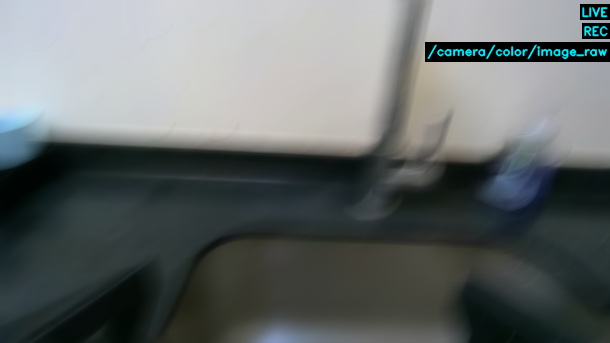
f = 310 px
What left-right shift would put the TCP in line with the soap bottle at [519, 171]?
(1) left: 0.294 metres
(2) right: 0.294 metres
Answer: (2)
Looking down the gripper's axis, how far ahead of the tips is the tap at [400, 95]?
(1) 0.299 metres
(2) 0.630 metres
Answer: (1)
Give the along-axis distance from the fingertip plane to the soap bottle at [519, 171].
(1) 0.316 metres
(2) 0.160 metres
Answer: (1)
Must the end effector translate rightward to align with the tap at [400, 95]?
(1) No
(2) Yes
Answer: (2)
